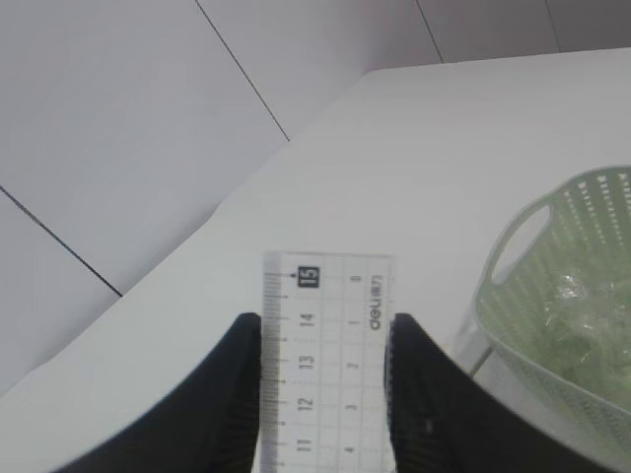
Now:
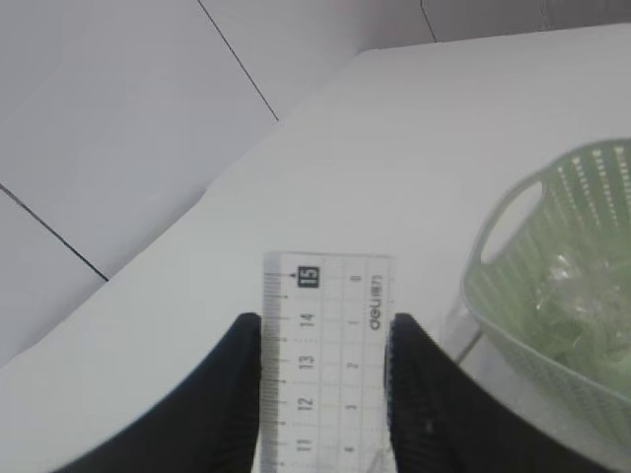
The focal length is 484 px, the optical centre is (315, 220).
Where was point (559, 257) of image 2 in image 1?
[566, 277]
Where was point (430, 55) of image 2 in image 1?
[437, 77]
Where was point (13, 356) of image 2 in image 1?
[28, 370]
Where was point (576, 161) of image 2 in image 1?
[582, 185]
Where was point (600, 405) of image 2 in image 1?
[607, 420]
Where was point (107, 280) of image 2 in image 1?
[122, 296]
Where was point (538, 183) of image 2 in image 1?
[546, 207]
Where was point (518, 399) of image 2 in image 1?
[528, 415]
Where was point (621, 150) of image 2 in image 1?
[624, 176]
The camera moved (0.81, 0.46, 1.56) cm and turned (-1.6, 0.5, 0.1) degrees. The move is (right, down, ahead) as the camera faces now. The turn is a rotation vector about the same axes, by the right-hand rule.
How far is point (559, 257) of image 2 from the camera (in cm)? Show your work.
Same point in image 1: (566, 277)
Lens distortion: small
With the camera's turn undone = (566, 277) rotated by (1.6, -0.5, -0.1) degrees = (560, 263)
Shift in y = 263 - 257 = 6 px, too small to triangulate
Depth by eye ≈ 30.2 cm
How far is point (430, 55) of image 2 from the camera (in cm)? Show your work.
Same point in image 1: (437, 77)
Lens distortion: small
With the camera's turn undone = (437, 77) rotated by (1.6, -0.5, -0.1) degrees = (433, 62)
Shift in y = 62 - 55 = 7 px, too small to triangulate
Depth by eye ≈ 76.5 cm
